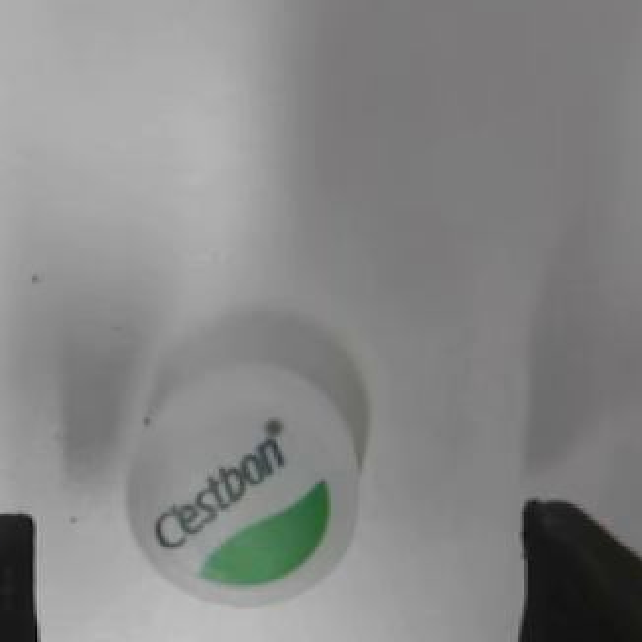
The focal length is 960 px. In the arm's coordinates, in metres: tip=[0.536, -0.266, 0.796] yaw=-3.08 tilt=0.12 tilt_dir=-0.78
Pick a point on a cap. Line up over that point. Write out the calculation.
Cap: pixel (247, 483)
Spot straight below the gripper: (278, 586)
Error right in the image ~ -0.003 m
Error up in the image ~ 0.014 m
Image right, in the arm's axes = (cos(yaw), sin(yaw)) = (cos(-3.08), sin(-3.08)) = (-0.998, -0.062)
Image up, in the arm's axes = (-sin(yaw), cos(yaw)) = (0.062, -0.998)
Move = error right * image right + error up * image up = -0.003 * (-0.998, -0.062) + 0.014 * (0.062, -0.998) = (0.004, -0.014) m
New position = tip + move = (0.536, -0.266) + (0.004, -0.014) = (0.540, -0.280) m
Distance to move = sqrt(0.004**2 + (-0.014)**2) = 0.015 m
Lined up before the move (within 0.02 m)? 0.015 < 0.02, so yes
